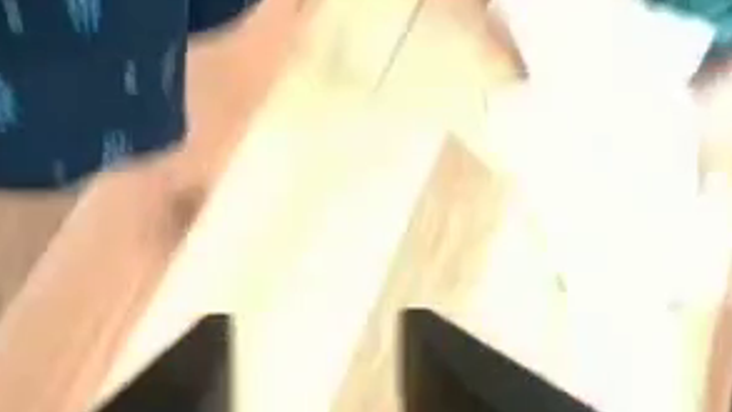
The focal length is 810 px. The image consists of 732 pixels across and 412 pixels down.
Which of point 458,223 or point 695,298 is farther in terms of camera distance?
point 695,298

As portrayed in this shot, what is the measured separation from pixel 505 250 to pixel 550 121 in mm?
82

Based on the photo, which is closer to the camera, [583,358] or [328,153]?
[328,153]

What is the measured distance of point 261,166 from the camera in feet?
1.14

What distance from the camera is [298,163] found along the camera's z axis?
35.8 cm

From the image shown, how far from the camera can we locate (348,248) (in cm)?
36.2

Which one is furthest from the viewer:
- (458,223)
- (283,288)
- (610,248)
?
(610,248)

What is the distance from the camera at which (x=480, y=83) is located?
0.44 metres

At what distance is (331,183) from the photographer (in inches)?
14.39

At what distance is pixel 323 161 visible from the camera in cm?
36.6

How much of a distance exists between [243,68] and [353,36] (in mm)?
66

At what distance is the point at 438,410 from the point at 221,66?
0.28 meters

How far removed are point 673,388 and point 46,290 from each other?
1.118 ft

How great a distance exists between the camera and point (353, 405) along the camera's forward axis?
1.128 ft

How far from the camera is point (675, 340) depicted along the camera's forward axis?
47.4 cm

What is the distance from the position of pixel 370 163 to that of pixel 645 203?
0.599ft

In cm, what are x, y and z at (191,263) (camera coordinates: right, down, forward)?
(-7.0, 2.3, 31.7)

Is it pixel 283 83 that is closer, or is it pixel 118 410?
pixel 118 410

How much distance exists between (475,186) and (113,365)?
0.675ft

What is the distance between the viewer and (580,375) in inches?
16.74

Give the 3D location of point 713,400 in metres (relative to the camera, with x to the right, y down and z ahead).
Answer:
(0.191, 0.109, 0.478)

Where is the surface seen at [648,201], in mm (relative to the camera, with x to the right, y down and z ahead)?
(156, -3, 479)

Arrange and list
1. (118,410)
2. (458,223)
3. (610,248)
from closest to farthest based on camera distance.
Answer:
(118,410), (458,223), (610,248)
